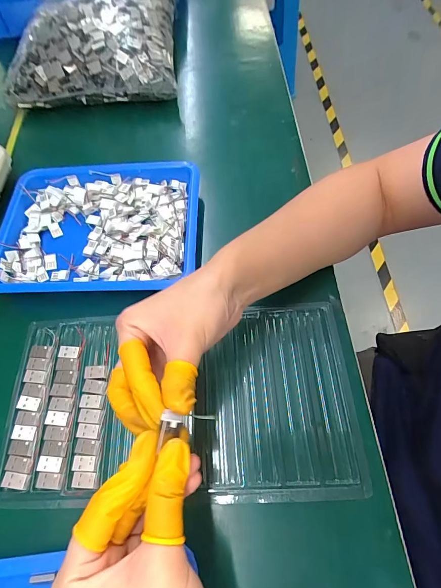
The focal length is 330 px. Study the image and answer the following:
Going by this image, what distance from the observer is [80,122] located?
500 mm

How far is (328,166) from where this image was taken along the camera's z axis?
5.264ft

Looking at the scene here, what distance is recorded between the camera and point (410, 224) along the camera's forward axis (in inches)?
13.39

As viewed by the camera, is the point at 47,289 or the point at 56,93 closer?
the point at 47,289

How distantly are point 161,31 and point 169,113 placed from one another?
0.332ft

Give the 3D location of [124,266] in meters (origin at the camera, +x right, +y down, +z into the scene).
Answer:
(-0.098, -0.026, 0.337)

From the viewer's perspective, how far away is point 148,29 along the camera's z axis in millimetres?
468

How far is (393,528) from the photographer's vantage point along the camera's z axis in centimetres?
22.5

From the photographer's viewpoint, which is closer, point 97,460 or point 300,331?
point 97,460

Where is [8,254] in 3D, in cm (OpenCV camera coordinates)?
(-22.2, -3.9, 34.1)

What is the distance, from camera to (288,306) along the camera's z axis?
0.32 metres

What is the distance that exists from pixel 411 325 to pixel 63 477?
1.16 m

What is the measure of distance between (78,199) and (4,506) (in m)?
0.32

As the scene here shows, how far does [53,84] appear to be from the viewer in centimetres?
46.6

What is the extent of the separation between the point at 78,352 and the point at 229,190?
25.0cm

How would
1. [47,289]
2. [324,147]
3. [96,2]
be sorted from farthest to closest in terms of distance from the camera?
1. [324,147]
2. [96,2]
3. [47,289]

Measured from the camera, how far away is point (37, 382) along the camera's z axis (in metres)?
0.28

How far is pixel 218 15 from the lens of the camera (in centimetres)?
63.7

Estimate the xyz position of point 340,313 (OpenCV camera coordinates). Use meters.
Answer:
(0.113, 0.021, 0.318)

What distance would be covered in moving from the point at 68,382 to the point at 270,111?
43.1 cm

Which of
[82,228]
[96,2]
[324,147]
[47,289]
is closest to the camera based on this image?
[47,289]

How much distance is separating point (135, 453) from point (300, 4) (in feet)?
7.83

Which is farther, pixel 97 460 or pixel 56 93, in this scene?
pixel 56 93
